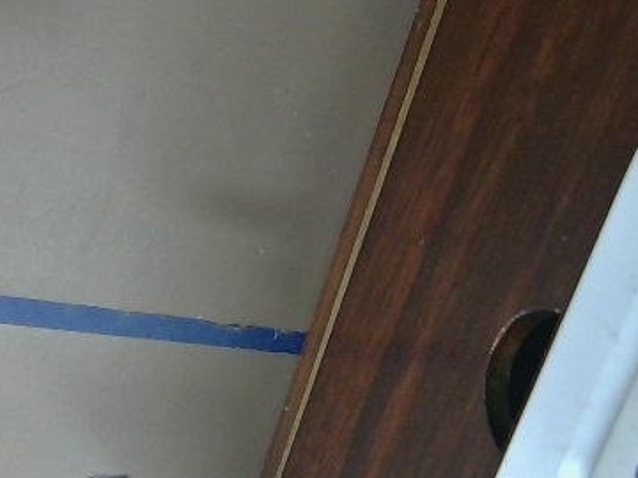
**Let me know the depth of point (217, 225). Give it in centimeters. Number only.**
27.9

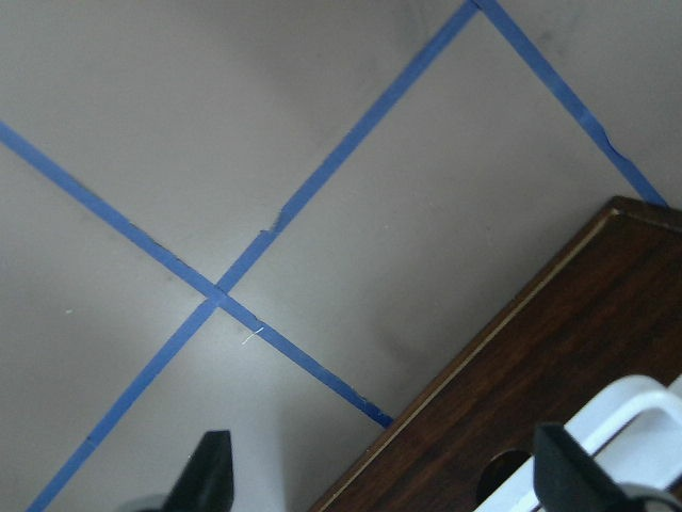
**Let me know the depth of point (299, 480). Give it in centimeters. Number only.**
37.1

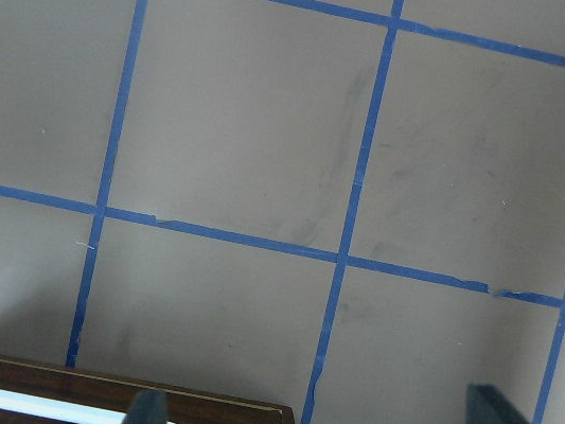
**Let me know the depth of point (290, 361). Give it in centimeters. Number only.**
49.8

